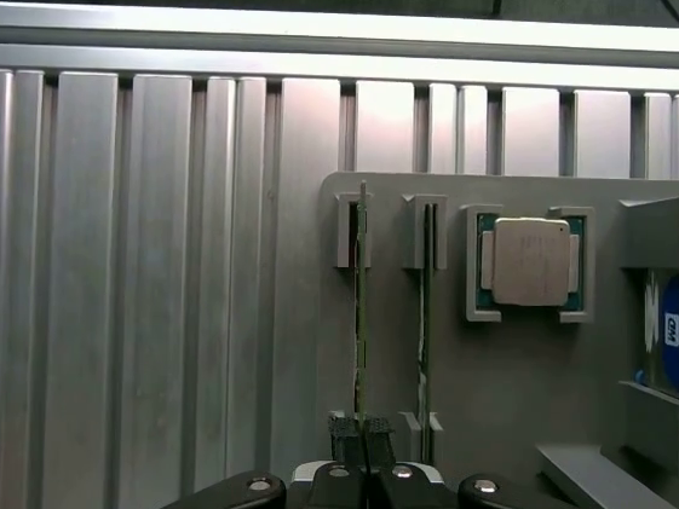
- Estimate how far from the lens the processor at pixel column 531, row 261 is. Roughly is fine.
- approximately 23 cm
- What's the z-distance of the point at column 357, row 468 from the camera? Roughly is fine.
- approximately 11 cm
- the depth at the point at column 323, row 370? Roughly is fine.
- approximately 25 cm
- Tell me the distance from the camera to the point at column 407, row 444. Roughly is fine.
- approximately 23 cm
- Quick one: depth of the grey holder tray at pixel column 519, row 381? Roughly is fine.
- approximately 25 cm
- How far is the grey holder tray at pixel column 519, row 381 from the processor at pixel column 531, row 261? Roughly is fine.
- approximately 6 cm
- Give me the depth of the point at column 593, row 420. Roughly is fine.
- approximately 25 cm
